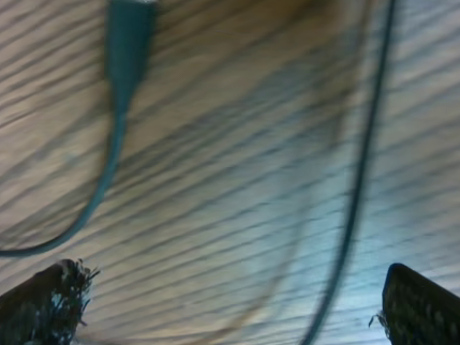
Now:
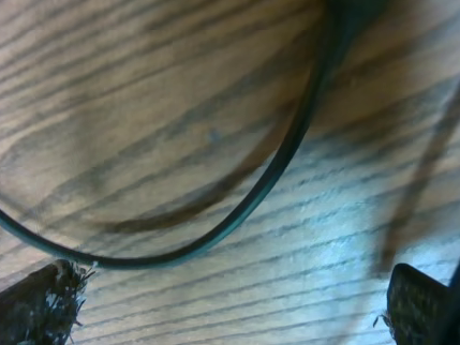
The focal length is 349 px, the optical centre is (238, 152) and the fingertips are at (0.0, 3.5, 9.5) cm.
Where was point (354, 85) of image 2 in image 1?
[145, 121]
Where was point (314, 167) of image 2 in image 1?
[137, 174]
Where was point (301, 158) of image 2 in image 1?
[125, 169]
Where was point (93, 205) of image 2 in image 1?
out of view
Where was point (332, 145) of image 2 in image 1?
[143, 160]
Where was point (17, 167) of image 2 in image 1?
out of view
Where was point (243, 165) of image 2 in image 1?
[93, 175]
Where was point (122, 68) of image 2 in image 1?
out of view
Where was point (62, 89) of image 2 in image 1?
out of view
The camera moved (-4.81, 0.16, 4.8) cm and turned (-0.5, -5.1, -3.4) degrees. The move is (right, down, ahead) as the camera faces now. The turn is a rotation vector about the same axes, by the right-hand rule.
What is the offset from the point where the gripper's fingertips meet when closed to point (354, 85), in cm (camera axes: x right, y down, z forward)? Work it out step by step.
In image 1: (145, 121)
Lens distortion: small
Corrected for the turn = (145, 121) rotated by (0.5, 5.1, 3.4) degrees = (180, 114)
Disparity in x = 180 - 354 = -174 px
Pixels from centre = 180 - 238 = -58 px
Depth = (focal length * move right - pixels from centre * move ahead) / disparity = (349 * (-4.81) - (-58) * 4.8) / (-174) = (-1678.69 - (-278.4)) / (-174) = -1400.29 / (-174) = 8.0 cm
Right of the camera = (x - centre x) * depth / focal length = (354 - 238) * 8.0 / 349 = 2.7 cm
Down from the camera = (y - centre y) * depth / focal length = (85 - 152) * 8.0 / 349 = -1.5 cm
Offset = (right, down, depth) - fingertips = (2.7, -1.5, 8.0) - (0.0, 3.5, 9.5) = (2.7, -5.0, -1.5) cm
Between the fingers? no
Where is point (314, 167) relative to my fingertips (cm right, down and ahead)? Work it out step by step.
In image 1: (137, 174)
Lens distortion: small
Corrected for the turn = (137, 174) rotated by (0.5, 5.1, 3.4) degrees = (169, 166)
Disparity in x = 169 - 314 = -145 px
Pixels from centre = 169 - 238 = -69 px
Depth = (focal length * move right - pixels from centre * move ahead) / disparity = (349 * (-4.81) - (-69) * 4.8) / (-145) = (-1678.69 - (-331.2)) / (-145) = -1347.49 / (-145) = 9.3 cm
Right of the camera = (x - centre x) * depth / focal length = (314 - 238) * 9.3 / 349 = 2.0 cm
Down from the camera = (y - centre y) * depth / focal length = (167 - 152) * 9.3 / 349 = 0.4 cm
Offset = (right, down, depth) - fingertips = (2.0, 0.4, 9.3) - (0.0, 3.5, 9.5) = (2.0, -3.1, -0.2) cm
Between the fingers? no
